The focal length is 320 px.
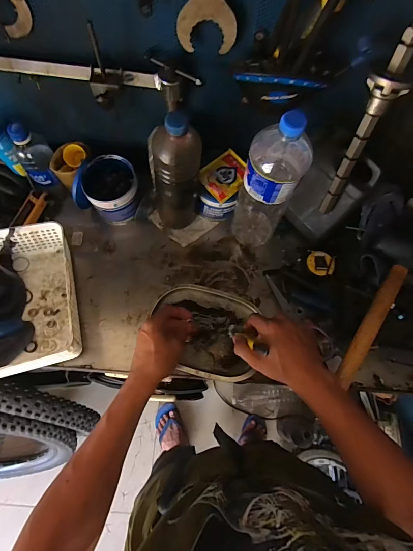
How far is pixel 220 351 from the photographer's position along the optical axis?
1.949ft

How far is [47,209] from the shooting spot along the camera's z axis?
0.67 m

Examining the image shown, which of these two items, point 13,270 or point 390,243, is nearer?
point 390,243

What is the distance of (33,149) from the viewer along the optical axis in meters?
0.60

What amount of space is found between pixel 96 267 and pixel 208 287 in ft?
0.75

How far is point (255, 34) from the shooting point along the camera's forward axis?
17.01 inches

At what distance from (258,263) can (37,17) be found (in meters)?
0.51

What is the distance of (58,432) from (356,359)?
82.8 cm

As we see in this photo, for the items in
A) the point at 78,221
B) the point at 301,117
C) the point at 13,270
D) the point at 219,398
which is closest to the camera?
the point at 301,117

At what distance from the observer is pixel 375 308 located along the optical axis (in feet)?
1.78

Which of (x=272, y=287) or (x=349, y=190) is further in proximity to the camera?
(x=272, y=287)

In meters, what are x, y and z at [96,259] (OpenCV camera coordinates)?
(-0.221, -0.031, 0.650)

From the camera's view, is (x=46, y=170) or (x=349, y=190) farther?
(x=46, y=170)

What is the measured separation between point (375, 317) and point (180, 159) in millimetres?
403

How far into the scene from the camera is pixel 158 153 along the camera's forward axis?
18.64 inches

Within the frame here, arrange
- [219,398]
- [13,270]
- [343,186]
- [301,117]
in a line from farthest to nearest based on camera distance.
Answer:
[219,398]
[13,270]
[343,186]
[301,117]

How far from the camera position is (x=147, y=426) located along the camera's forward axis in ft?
4.30

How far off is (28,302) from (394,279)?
0.65 m

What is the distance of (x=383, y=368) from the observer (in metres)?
0.59

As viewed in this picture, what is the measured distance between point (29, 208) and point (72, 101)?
0.22 m

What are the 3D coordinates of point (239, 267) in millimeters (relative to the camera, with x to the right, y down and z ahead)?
(67, -17, 658)

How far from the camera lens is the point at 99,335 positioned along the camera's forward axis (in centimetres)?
60.1

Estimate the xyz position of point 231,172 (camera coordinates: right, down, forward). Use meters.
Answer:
(0.047, -0.196, 0.616)
